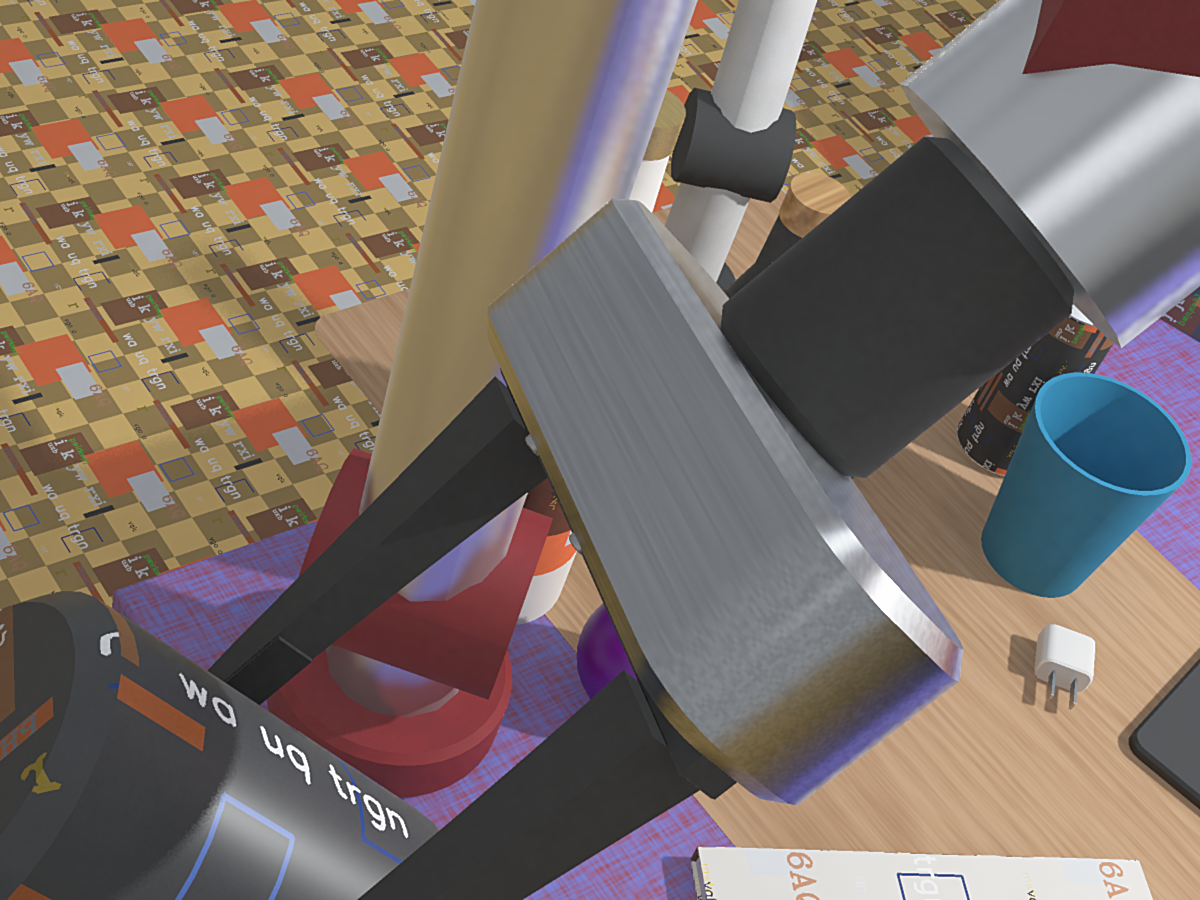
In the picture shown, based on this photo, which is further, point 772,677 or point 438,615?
point 438,615

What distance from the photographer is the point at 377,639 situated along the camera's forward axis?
30.95 inches

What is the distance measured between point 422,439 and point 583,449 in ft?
1.147

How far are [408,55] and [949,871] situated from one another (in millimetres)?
1643

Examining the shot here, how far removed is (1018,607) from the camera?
1041mm

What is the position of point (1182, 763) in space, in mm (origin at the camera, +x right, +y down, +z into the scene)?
(310, 167, 981)

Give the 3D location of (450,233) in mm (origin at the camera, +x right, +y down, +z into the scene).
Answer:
(-51, -73, 624)

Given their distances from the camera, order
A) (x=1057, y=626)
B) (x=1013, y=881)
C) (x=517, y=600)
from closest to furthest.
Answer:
(x=517, y=600) < (x=1013, y=881) < (x=1057, y=626)

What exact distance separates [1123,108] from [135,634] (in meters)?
0.211

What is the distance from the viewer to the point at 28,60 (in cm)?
211.9

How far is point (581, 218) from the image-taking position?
604 mm

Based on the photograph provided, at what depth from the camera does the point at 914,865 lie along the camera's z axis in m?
0.885

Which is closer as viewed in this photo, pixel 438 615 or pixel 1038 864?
pixel 438 615

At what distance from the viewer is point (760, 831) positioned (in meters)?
0.891

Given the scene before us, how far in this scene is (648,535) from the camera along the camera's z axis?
0.329 m

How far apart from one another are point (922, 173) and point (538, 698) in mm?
601

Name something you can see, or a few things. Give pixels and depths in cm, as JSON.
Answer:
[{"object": "cup", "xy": [1065, 504], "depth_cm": 99.0}]

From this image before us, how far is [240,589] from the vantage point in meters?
0.909
